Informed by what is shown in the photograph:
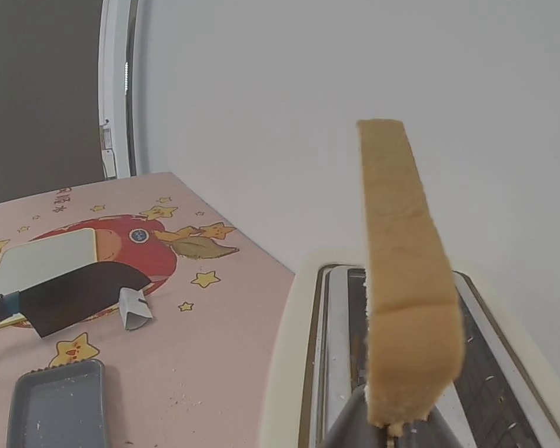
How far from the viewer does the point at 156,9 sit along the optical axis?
0.99 m

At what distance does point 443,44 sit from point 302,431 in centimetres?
27.2

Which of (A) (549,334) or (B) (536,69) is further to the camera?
(A) (549,334)

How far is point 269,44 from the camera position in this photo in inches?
16.44

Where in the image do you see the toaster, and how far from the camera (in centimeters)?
(487, 393), 9.1 centimeters

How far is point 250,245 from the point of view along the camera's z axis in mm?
553

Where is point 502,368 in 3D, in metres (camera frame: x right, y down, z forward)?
(0.092, 0.066, 0.100)

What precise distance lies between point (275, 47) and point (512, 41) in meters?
0.32

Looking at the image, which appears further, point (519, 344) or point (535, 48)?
point (535, 48)

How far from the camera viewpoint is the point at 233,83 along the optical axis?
0.53 m

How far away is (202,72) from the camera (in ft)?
2.11

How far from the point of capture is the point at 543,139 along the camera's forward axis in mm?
148

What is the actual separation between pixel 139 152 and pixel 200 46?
0.94 m

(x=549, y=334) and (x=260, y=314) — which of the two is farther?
(x=260, y=314)

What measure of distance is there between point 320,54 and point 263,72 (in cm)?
13.2

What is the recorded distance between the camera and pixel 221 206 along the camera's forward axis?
2.168 ft

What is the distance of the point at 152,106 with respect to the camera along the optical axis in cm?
110.1

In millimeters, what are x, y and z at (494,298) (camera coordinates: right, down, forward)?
(127, 47, 150)

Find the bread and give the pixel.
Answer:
(403, 273)
